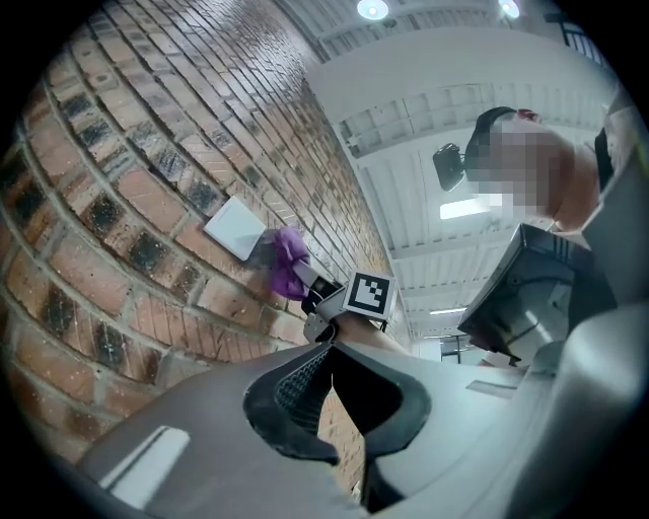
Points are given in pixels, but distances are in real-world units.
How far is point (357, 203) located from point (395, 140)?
0.761 metres

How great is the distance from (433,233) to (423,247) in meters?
0.251

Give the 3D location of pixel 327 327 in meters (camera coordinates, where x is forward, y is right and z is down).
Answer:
(0.227, 0.002, 0.107)

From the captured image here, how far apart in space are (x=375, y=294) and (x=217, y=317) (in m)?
0.239

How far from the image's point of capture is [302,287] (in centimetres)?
28.6

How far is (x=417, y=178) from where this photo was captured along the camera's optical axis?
4.187 ft

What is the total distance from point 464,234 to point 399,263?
1.015 metres

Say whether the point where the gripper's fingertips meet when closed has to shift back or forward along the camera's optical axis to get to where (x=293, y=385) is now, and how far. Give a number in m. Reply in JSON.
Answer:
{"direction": "back", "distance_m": 0.046}

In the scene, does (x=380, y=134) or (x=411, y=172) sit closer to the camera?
(x=380, y=134)

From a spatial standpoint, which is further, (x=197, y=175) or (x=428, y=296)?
(x=428, y=296)

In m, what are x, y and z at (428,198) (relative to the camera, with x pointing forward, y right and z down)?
(1.398, 1.096, -0.657)

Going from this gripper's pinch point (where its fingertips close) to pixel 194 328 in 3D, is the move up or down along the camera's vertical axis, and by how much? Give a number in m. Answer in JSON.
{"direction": "down", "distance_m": 0.044}

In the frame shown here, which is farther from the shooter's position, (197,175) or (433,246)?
(433,246)

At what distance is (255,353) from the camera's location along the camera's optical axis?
0.770ft

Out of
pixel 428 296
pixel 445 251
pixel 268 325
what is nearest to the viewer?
pixel 268 325

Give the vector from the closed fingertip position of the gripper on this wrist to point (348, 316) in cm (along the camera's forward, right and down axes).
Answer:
(11.0, 2.5, 3.3)

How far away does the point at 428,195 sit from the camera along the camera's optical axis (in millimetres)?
1373

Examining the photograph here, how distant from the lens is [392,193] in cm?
145.4

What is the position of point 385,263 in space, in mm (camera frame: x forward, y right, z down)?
(1494, 607, 38)

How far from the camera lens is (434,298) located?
2718mm

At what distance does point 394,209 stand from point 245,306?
1.758 m

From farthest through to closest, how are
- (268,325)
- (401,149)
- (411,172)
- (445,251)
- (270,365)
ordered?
(445,251), (411,172), (401,149), (268,325), (270,365)

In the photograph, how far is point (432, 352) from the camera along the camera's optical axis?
12.302 feet

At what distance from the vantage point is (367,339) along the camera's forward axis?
0.206 meters

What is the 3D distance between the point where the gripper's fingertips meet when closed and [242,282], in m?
0.206

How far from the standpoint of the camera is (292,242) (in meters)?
0.291

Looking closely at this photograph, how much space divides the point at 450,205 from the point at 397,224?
70.3 centimetres
